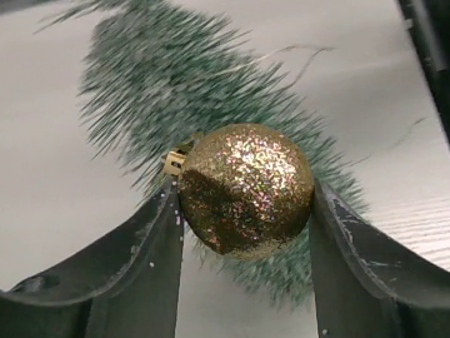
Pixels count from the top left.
1. Viewed from the camera, which direction does the tree move if it trades places with the gold glitter bauble: right or left?
Right.
2. If the photo is cropped starting at the lower edge, would the tree be removed before the gold glitter bauble?
No.
3. If the arm on the image's left takes whichever of the two is further left, which does it take, the gold glitter bauble or the tree?
The tree.
4. To stretch a string straight from the camera to one object, which needs the shorter string, the tree or the gold glitter bauble?
The gold glitter bauble.
